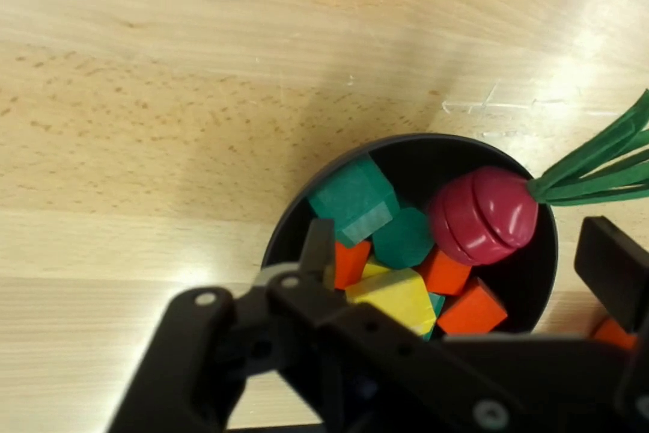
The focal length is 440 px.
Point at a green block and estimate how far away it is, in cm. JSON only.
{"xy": [354, 195], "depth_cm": 21.1}
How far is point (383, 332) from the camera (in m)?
0.087
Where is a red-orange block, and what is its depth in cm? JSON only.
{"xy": [472, 310], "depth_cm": 27.8}
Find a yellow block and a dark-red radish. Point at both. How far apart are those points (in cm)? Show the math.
Yellow block: at (393, 297), depth ~ 23.8 cm
Dark-red radish: at (484, 213), depth ~ 22.1 cm
Offset across the image ~ 6.4 cm
Depth offset = 23.8 - 22.1 = 1.7 cm
Straight-line distance = sqrt(offset across the image**2 + depth offset**2) = sqrt(6.4**2 + 1.7**2) = 6.6 cm
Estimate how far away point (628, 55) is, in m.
0.293
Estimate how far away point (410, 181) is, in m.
0.271
